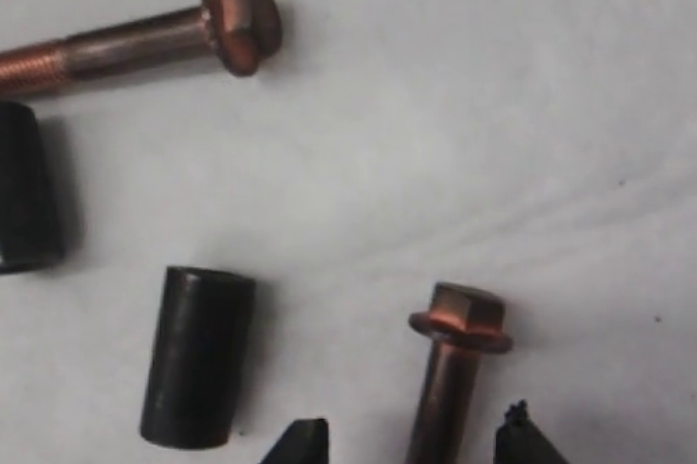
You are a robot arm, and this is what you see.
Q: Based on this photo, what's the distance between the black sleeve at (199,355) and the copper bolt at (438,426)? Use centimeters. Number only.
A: 4.8
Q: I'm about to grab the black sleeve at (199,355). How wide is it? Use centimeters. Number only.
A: 1.8
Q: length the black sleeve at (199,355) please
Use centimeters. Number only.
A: 3.5
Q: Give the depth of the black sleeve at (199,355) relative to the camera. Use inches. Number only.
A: 5.2
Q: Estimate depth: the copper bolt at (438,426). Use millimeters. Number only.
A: 129
